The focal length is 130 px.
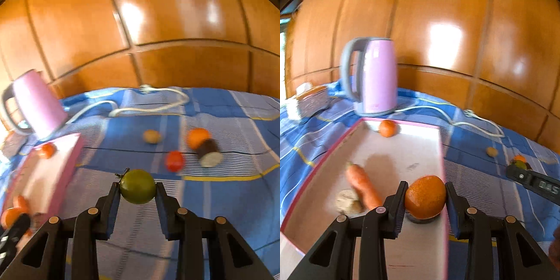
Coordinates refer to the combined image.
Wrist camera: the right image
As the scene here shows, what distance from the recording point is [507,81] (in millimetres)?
402

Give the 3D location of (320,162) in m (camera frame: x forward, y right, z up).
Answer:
(0.164, -0.157, -0.032)

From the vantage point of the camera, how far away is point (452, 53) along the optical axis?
0.419m

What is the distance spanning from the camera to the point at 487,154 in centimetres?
30.2

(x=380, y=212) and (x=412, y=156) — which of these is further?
(x=412, y=156)

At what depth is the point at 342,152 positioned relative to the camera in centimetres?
21.9

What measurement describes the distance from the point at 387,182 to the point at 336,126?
0.234m

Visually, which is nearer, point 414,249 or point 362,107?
point 414,249

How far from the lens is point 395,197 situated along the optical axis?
88 millimetres

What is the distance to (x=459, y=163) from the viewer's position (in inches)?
10.07

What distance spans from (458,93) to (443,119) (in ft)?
0.496

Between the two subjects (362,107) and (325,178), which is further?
(362,107)

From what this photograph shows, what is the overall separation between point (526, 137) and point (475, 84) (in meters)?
0.347

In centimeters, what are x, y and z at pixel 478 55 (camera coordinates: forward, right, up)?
(39.3, 21.8, 32.7)

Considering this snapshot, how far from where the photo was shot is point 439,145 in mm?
241

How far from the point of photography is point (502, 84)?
0.417 metres

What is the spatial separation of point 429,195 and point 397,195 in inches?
0.96
